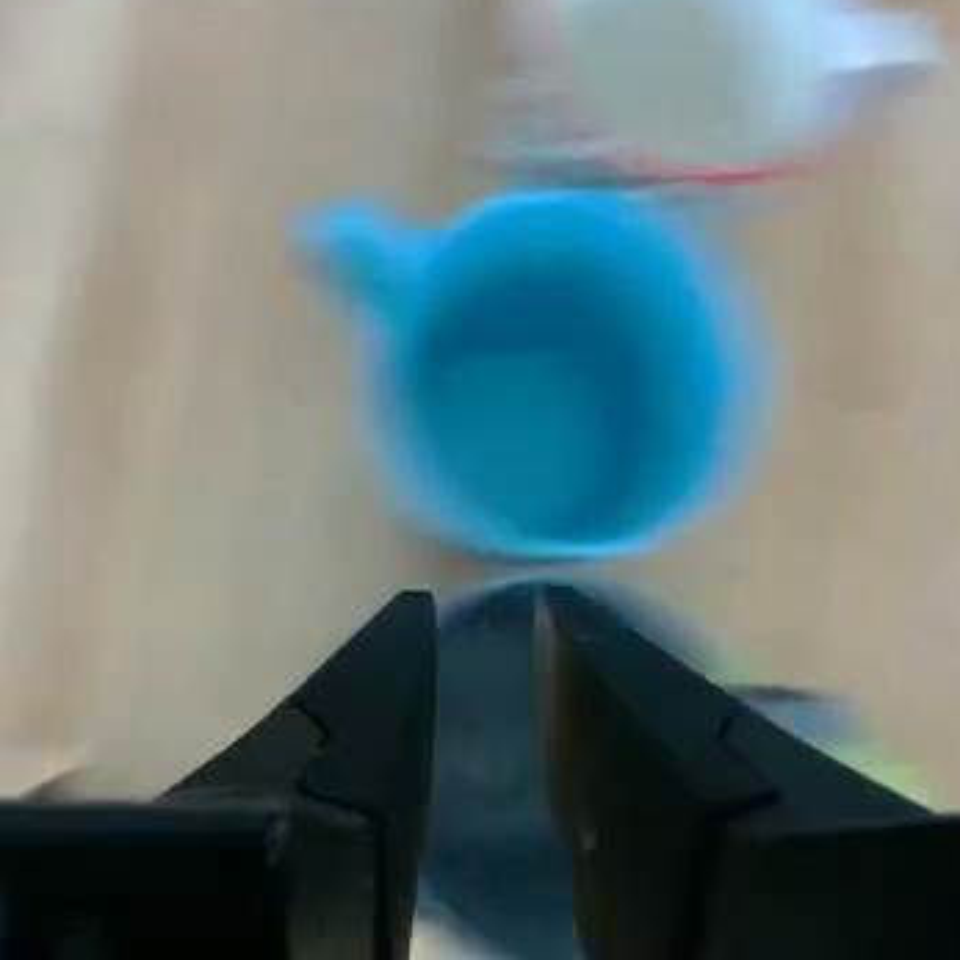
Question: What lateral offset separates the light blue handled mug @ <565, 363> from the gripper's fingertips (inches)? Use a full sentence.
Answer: With respect to the gripper tips, the lateral displacement of the light blue handled mug @ <565, 363> is 1.6 inches right.

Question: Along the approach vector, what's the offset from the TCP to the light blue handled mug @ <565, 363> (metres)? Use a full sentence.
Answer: Projected onto the approach axis, the distance from the fingertips to the light blue handled mug @ <565, 363> comes to 0.186 metres.

